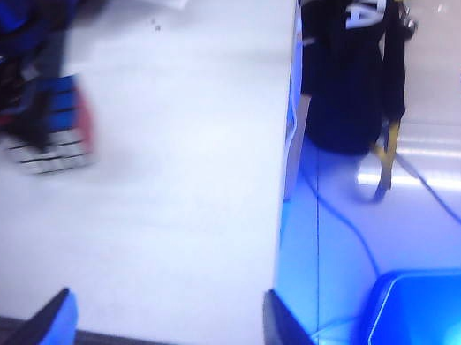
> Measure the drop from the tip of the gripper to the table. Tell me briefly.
The drop is 8.6 inches.
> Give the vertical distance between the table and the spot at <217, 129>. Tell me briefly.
Its height is 0.0 inches.
